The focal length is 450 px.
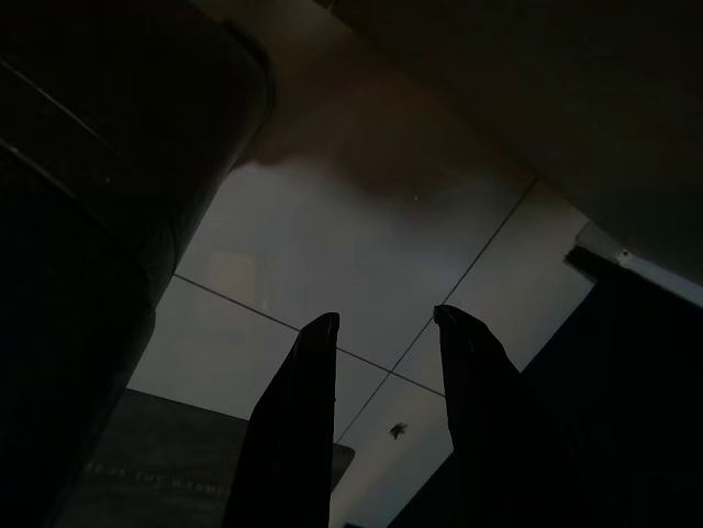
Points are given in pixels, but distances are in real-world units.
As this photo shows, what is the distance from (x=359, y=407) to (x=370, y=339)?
13.8cm

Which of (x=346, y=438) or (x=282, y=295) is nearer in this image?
(x=282, y=295)

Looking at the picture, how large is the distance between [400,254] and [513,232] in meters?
0.173

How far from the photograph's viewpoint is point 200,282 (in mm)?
609

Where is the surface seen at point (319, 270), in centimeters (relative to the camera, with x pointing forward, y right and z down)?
(62.8, -4.6, 1.9)

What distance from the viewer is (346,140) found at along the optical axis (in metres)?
0.548

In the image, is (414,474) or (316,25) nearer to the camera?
(316,25)

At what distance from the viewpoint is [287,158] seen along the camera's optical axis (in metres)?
0.547

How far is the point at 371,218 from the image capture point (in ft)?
1.977

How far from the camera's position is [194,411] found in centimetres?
70.2

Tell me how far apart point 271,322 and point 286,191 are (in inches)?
8.20

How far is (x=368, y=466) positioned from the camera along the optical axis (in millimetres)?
808

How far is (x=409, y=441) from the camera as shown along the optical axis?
80.1cm

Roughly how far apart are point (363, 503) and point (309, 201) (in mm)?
614

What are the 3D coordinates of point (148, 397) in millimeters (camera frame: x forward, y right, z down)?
(673, -312, 218)

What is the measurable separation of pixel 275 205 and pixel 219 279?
0.449 ft

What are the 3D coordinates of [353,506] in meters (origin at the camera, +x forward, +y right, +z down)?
(0.842, 0.004, 0.483)

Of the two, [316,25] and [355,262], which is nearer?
[316,25]

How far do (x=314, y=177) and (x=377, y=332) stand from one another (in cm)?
27.0

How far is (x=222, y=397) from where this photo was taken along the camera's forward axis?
0.700 metres

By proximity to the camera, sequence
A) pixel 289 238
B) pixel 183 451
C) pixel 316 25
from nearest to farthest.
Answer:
pixel 316 25 → pixel 289 238 → pixel 183 451

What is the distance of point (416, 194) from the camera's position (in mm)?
596

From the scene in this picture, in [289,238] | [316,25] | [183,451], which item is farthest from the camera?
[183,451]
